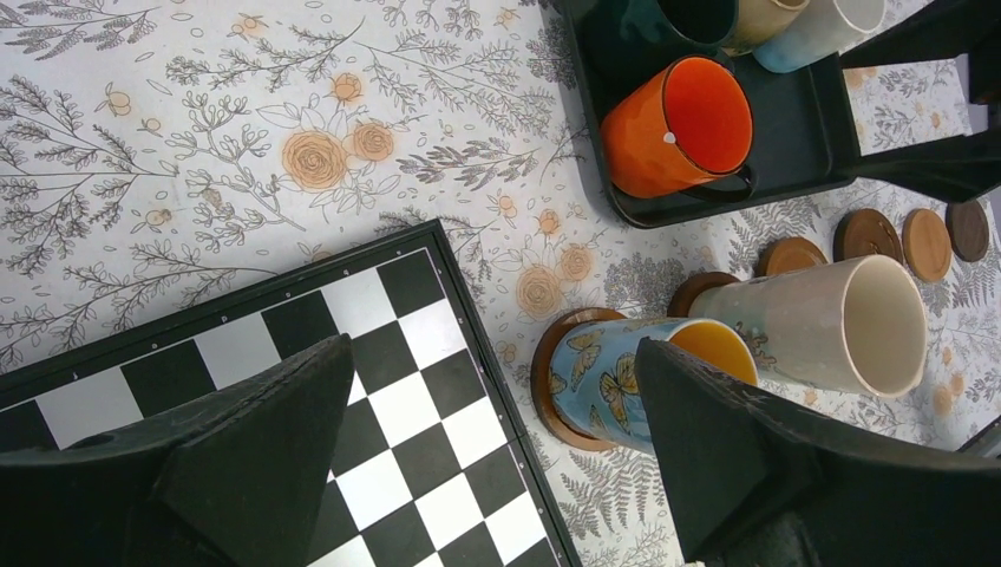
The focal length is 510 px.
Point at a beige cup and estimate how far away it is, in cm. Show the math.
Location: (829, 321)
Edge pixels: (798, 272), (822, 388)
Span in the image = sqrt((822 - 798)^2 + (388 - 272)^2) = 118 px
Real span: about 7.8 cm
Distance = focal length * real span / span in the image = 510 * 7.8 / 118 = 33.7 cm
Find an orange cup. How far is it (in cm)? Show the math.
Location: (665, 165)
Edge pixels: (601, 133), (752, 127)
Span in the image = sqrt((752 - 601)^2 + (133 - 127)^2) = 151 px
Real span: about 11.1 cm
Distance = focal length * real span / span in the image = 510 * 11.1 / 151 = 37.5 cm
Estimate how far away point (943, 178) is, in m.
0.325
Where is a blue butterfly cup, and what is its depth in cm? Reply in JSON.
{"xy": [593, 369], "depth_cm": 31.7}
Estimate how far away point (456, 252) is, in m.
0.362
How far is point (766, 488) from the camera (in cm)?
8.3
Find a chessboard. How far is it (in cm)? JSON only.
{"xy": [439, 501], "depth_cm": 32.0}
